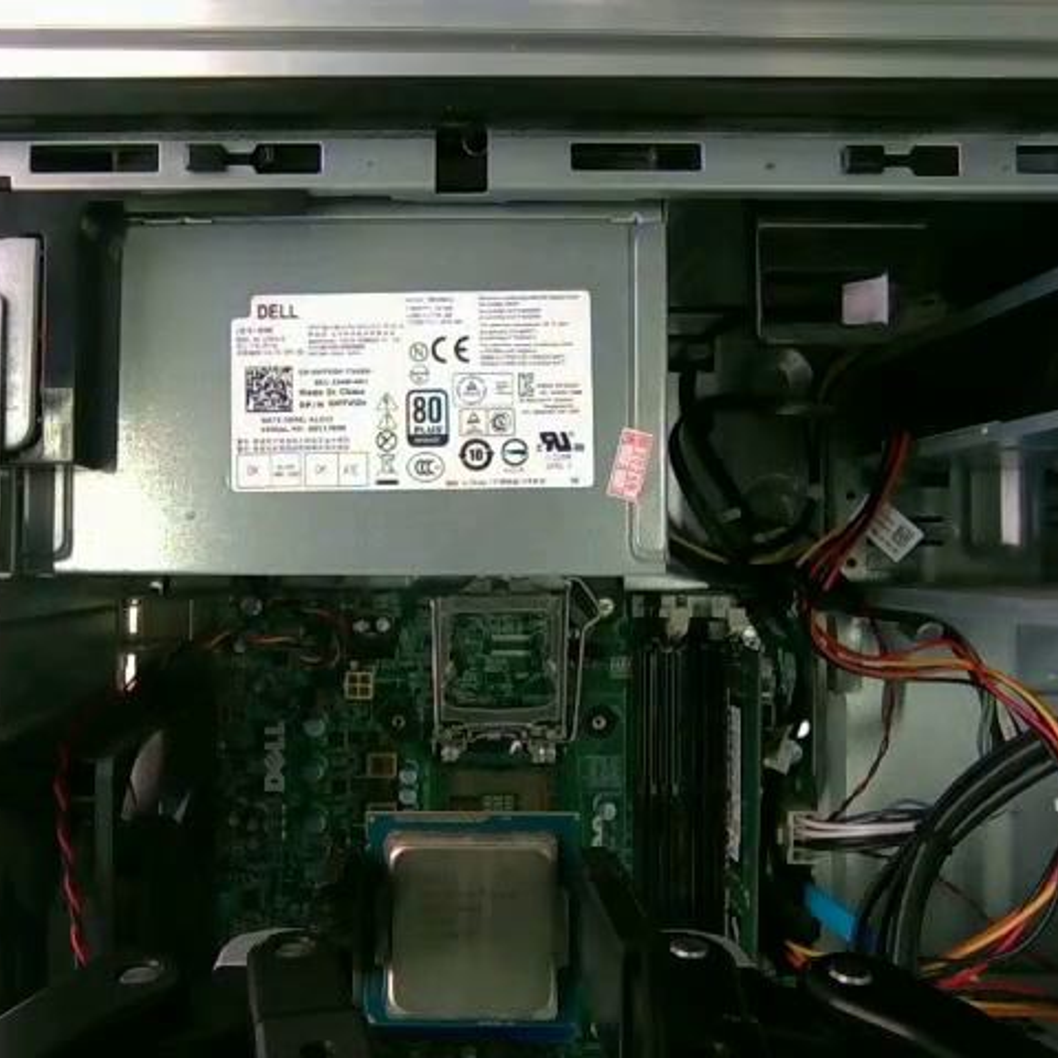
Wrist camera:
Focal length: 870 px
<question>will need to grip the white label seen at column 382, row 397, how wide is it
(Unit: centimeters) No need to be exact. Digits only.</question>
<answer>4</answer>
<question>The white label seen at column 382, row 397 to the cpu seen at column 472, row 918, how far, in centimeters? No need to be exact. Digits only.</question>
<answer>10</answer>
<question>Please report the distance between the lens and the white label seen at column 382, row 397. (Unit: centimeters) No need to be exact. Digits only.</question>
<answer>19</answer>
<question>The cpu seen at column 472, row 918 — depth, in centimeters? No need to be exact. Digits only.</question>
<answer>15</answer>
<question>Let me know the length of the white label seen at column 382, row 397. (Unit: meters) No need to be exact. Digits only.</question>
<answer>0.08</answer>
